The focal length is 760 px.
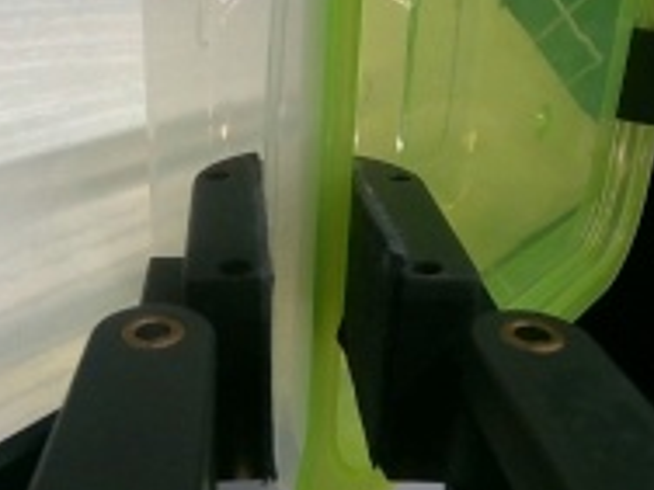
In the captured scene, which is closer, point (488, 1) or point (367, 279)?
point (367, 279)

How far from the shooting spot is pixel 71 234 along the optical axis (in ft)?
1.191

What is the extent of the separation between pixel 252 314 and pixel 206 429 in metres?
0.022

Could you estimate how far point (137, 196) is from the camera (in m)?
0.401

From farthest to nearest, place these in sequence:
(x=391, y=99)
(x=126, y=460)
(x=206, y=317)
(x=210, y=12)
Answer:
(x=391, y=99), (x=210, y=12), (x=206, y=317), (x=126, y=460)

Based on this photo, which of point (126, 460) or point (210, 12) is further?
point (210, 12)

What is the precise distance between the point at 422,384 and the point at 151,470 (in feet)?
0.123

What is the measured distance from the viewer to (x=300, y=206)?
0.339ft

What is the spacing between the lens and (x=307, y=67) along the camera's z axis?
99 millimetres

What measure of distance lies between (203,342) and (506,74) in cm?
15.3

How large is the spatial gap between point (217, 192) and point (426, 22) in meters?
0.102

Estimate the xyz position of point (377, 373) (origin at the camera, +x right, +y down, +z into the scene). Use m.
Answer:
(0.005, 0.015, 0.087)

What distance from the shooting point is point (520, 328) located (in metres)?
0.079

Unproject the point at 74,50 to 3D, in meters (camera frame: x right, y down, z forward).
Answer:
(-0.143, -0.111, 0.413)

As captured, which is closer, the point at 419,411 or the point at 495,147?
the point at 419,411

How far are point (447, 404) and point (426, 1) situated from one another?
0.123m

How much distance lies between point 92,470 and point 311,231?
0.053 m

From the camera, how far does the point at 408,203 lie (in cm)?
9.9

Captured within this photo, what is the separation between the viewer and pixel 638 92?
20.6 centimetres

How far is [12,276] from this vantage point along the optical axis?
0.331 metres

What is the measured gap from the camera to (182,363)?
0.226 ft

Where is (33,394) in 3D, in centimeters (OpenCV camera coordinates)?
(-12.7, 6.4, 31.3)

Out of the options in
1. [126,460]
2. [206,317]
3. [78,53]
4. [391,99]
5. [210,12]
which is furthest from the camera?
[78,53]
